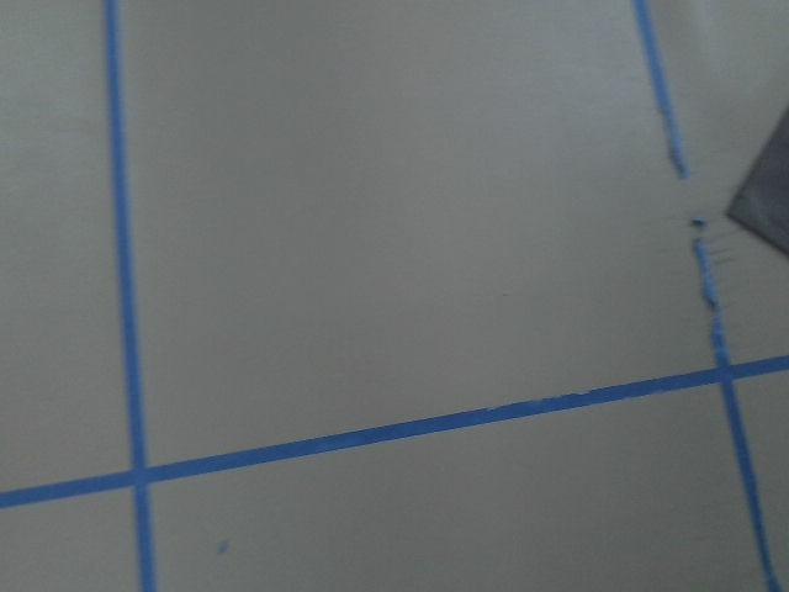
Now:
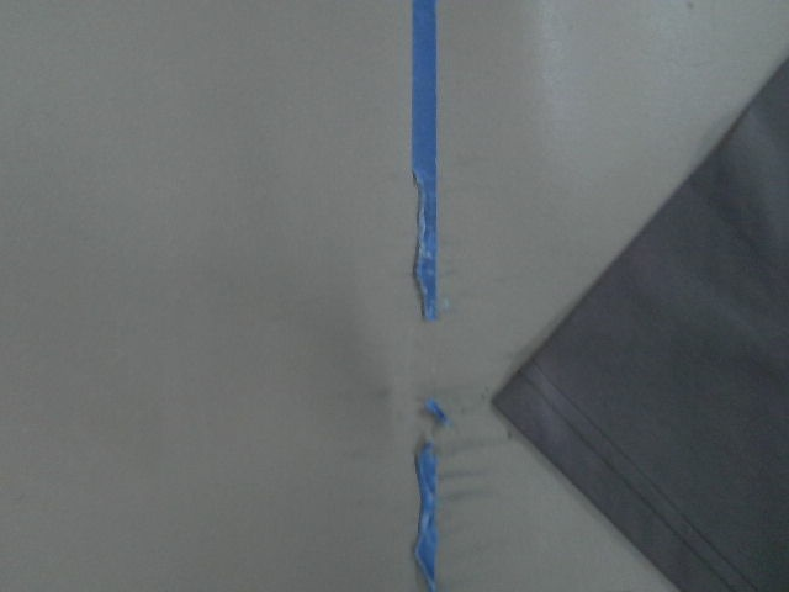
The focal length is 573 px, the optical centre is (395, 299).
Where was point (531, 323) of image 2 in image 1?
[737, 169]
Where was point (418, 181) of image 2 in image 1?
[661, 106]
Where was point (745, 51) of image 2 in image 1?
out of view
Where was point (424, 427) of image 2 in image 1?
[694, 230]
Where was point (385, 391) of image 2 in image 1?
[670, 215]
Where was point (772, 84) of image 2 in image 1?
out of view
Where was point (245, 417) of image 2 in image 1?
[604, 237]
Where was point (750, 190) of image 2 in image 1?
out of view
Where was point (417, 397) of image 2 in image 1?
[687, 215]
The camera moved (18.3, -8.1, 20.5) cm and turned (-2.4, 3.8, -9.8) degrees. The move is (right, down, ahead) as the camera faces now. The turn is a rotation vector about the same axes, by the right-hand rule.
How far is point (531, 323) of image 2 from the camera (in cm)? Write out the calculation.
Match in image 1: (737, 169)
Lens distortion: small
Without the rotation = (737, 169) rotated by (2.4, -3.8, 9.8) degrees = (708, 204)
Disparity in x = 708 - 531 = 177 px
Pixels from centre = 708 - 395 = 313 px
Depth = (focal length * move right - pixels from centre * move ahead) / disparity = (573 * 18.3 - 313 * 20.5) / 177 = (10485.9 - 6416.5) / 177 = 4069.4 / 177 = 23.0 cm
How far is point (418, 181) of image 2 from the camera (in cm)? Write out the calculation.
Match in image 1: (661, 106)
Lens distortion: small
Without the rotation = (661, 106) rotated by (2.4, -3.8, 9.8) degrees = (650, 130)
Disparity in x = 650 - 418 = 232 px
Pixels from centre = 650 - 395 = 255 px
Depth = (focal length * move right - pixels from centre * move ahead) / disparity = (573 * 18.3 - 255 * 20.5) / 232 = (10485.9 - 5227.5) / 232 = 5258.4 / 232 = 22.7 cm
